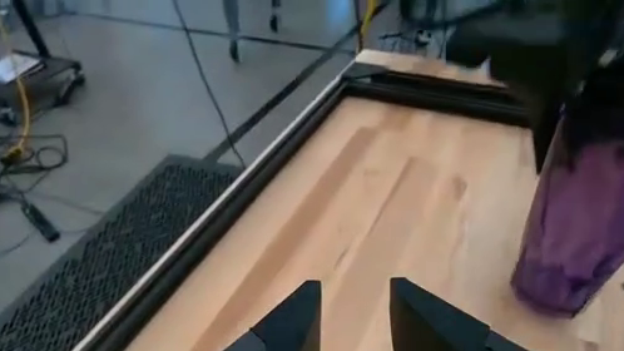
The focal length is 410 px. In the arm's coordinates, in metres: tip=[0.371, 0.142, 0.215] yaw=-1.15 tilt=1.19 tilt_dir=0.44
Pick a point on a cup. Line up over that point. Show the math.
Cup: at (598, 199)
Spot straight below the gripper: below the picture
Offset right in the picture ≈ 0.166 m
Offset up in the picture ≈ 0.139 m
Picture right, in the arm's axes = (cos(yaw), sin(yaw)) = (cos(-1.15), sin(-1.15)) = (0.408, -0.913)
Picture up, in the arm's axes = (-sin(yaw), cos(yaw)) = (0.913, 0.408)
Move = offset right × picture right + offset up × picture up = 0.166 × (0.408, -0.913) + 0.139 × (0.913, 0.408) = (0.195, -0.095) m
Goal = tip + move = (0.371, 0.142) + (0.195, -0.095) = (0.566, 0.047) m
Distance to move = √(0.195² + (-0.095)²) = 0.217 m
Lined up already (within 0.02 m)? 0.217 ≥ 0.02, so no
